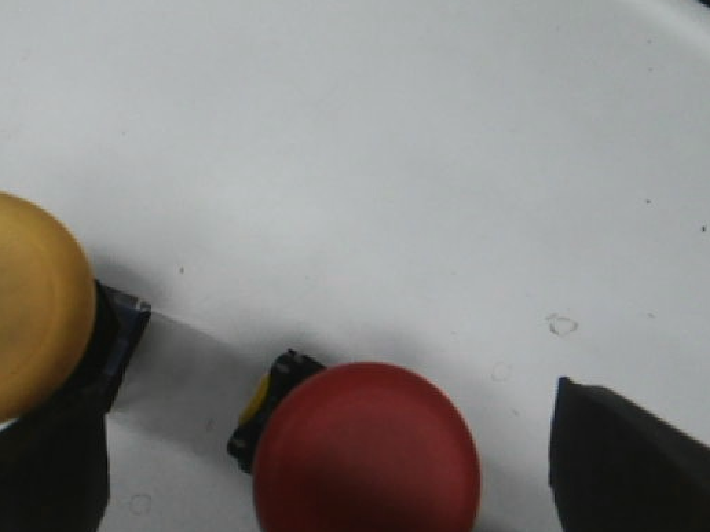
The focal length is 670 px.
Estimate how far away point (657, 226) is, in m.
0.211
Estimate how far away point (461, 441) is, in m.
0.116
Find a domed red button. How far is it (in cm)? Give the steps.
Location: (369, 472)
Edges: (253, 482), (479, 482)
Size in the image = 479 - 253 = 226 px
Actual size ~ 3.8 cm
Distance = focal length * actual size / size in the image = 670 * 3.8 / 226 = 11.3 cm
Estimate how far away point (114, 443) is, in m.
0.179
